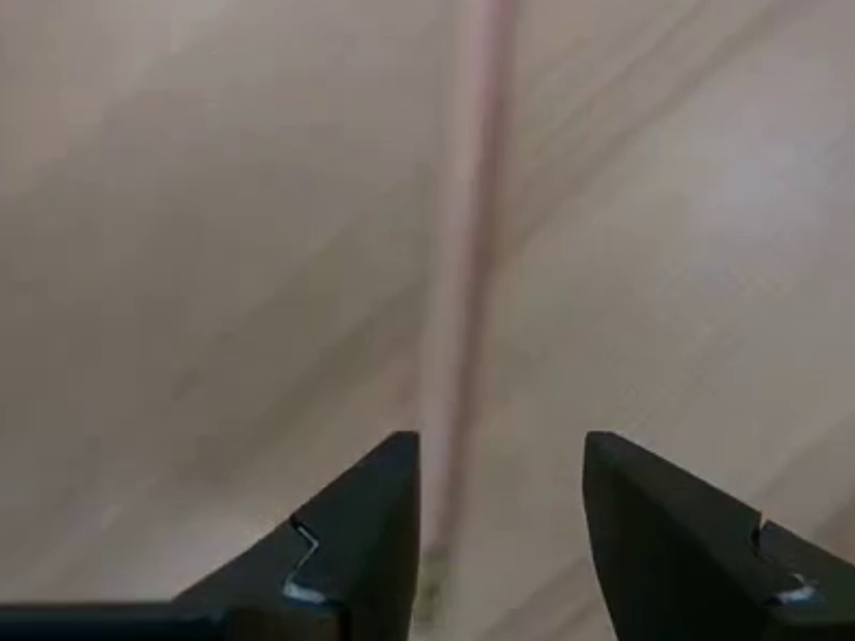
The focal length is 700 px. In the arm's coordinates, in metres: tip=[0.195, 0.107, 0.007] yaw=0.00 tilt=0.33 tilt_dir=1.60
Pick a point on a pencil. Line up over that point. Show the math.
Pencil: at (464, 276)
Spot straight below the gripper: (506, 440)
Error right in the picture ≈ -0.008 m
Error up in the picture ≈ 0.032 m
Picture right, in the arm's axes = (cos(yaw), sin(yaw)) = (cos(0.00), sin(0.00)) = (1.000, 0.000)
Picture up, in the arm's axes = (-sin(yaw), cos(yaw)) = (0.000, 1.000)
Move = error right × picture right + error up × picture up = -0.008 × (1.000, 0.000) + 0.032 × (0.000, 1.000) = (-0.008, 0.032) m
Goal = tip + move = (0.195, 0.107) + (-0.008, 0.032) = (0.187, 0.139) m
Length of the move = √((-0.008)² + 0.032²) = 0.033 m
Already lined up (within 0.02 m)? 0.033 ≥ 0.02, so no
